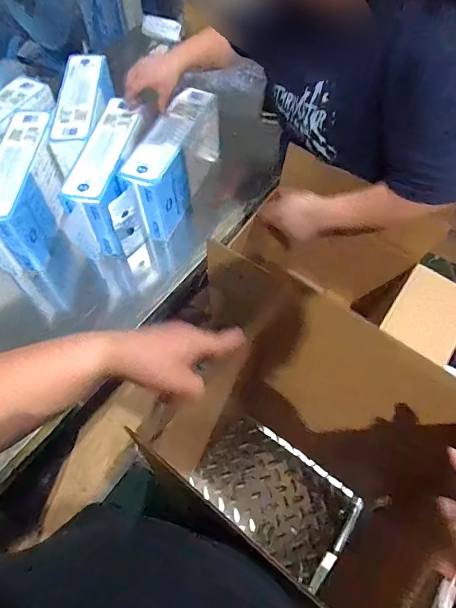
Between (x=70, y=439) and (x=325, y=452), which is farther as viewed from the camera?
(x=70, y=439)

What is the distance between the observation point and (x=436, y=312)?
2.606ft

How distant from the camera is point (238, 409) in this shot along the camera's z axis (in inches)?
39.51

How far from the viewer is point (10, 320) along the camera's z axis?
3.259ft

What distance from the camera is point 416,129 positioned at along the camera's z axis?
62.6 centimetres

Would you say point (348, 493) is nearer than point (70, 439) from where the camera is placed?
Yes

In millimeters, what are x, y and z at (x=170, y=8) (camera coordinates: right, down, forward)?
(-273, -1394, 1931)

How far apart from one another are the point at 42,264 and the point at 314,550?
0.833 m

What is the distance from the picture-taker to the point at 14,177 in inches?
30.59

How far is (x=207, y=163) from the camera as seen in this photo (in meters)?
0.936

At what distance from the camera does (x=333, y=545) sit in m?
0.891

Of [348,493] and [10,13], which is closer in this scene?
[348,493]

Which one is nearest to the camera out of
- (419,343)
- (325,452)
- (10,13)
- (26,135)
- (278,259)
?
(419,343)

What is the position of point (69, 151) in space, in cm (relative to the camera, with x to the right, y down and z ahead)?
(-33.3, -32.0, 86.0)

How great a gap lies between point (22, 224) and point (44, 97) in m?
0.371

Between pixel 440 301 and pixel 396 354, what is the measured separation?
0.258 meters

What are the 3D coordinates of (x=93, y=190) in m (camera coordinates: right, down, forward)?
(-0.248, -0.209, 0.755)

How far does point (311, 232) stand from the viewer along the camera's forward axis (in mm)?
769

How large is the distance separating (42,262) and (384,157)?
0.678m

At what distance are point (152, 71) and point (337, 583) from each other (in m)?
1.106

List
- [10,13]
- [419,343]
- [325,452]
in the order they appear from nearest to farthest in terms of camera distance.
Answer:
[419,343] → [325,452] → [10,13]

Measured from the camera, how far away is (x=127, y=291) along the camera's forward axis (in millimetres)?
943

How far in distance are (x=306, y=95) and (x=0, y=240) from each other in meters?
0.605
